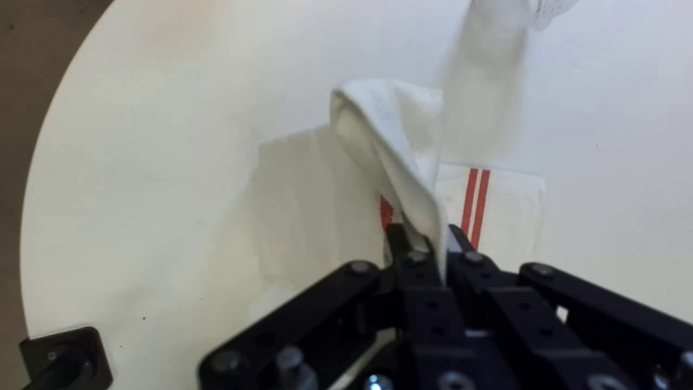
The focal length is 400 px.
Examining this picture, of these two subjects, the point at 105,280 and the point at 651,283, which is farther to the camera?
the point at 651,283

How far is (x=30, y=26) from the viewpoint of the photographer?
43.99 inches

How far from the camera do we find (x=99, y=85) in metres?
0.42

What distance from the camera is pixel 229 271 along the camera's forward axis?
1.489 feet

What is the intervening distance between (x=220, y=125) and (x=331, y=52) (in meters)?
0.15

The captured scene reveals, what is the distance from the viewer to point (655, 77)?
1.536ft

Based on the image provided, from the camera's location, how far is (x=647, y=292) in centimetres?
49.3

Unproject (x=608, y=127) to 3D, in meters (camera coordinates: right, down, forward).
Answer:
(0.308, -0.083, 0.471)

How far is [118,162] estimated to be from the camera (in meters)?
0.43

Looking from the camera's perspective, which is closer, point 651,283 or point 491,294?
point 491,294

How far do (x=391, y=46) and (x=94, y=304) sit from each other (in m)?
0.44

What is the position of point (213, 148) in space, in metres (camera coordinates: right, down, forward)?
(-0.149, -0.053, 0.439)

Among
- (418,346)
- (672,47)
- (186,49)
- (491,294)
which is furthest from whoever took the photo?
(672,47)

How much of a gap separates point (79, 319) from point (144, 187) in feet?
0.55

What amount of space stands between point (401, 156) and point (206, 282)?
0.37 meters

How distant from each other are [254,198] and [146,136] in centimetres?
13.3

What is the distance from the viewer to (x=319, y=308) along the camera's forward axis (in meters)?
0.10

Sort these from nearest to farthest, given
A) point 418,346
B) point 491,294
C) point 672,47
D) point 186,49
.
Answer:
point 418,346
point 491,294
point 186,49
point 672,47

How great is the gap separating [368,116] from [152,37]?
0.37 metres

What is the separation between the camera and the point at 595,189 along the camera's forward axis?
47.7 cm

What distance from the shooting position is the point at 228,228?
449 millimetres

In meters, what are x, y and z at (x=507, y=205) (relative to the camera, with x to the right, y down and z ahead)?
(0.188, 0.010, 0.469)

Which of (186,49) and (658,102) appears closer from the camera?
(186,49)
